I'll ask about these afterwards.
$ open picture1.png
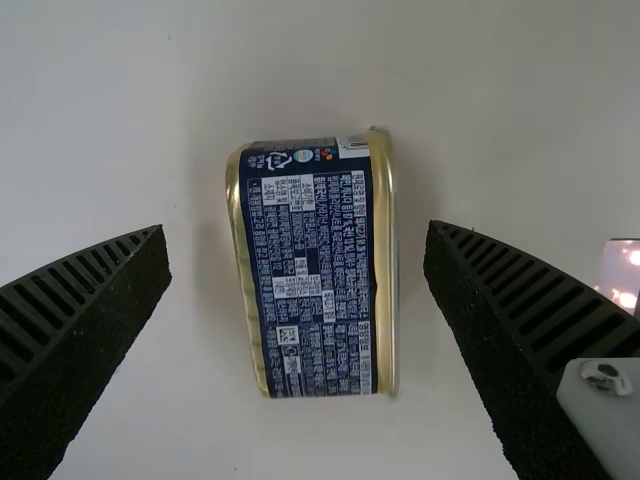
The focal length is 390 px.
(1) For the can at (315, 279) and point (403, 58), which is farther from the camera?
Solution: point (403, 58)
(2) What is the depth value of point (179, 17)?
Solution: 14.2 cm
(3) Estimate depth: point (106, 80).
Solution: 14.7 cm
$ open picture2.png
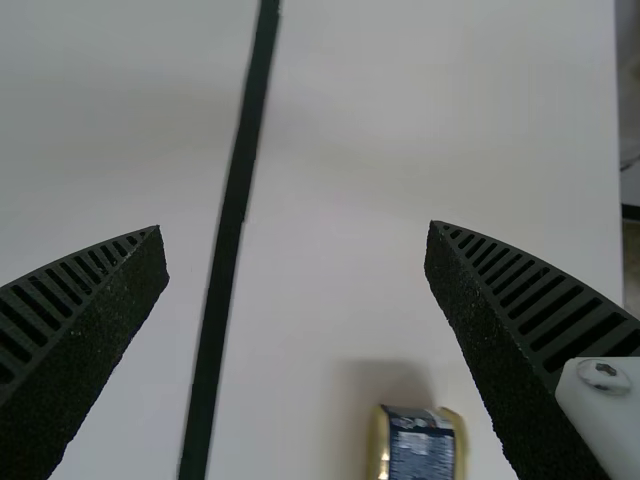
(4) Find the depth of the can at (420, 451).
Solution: 23.5 cm
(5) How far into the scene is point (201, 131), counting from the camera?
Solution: 29.7 cm
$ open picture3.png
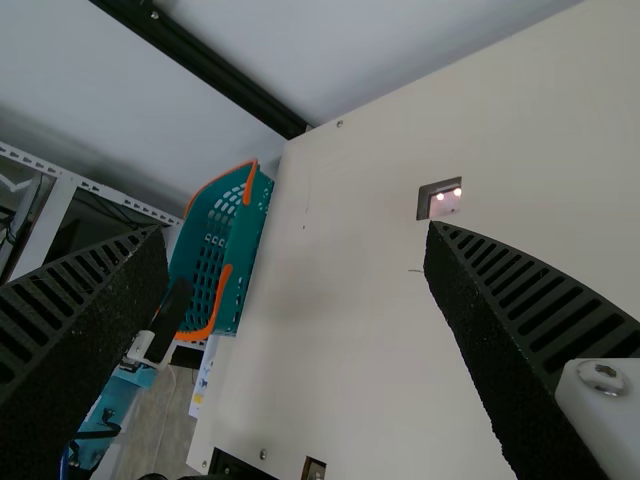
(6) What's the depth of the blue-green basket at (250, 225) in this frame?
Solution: 76.0 cm
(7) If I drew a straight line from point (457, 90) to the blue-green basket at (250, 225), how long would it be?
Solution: 43.0 cm
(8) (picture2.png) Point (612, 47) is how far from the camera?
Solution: 35.9 cm
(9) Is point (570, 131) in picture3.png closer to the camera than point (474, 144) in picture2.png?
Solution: nope
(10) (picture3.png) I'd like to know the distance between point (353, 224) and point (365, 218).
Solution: 2.3 cm
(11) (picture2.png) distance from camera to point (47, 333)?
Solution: 7.1 cm
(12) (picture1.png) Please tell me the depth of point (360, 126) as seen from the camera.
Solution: 16.0 cm
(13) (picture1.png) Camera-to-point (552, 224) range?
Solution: 18.1 cm
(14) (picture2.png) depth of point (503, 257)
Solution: 9.2 cm
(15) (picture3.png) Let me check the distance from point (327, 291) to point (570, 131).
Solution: 36.5 cm
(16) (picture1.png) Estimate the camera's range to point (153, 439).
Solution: 20.4 cm
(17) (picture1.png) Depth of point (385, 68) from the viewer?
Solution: 15.3 cm
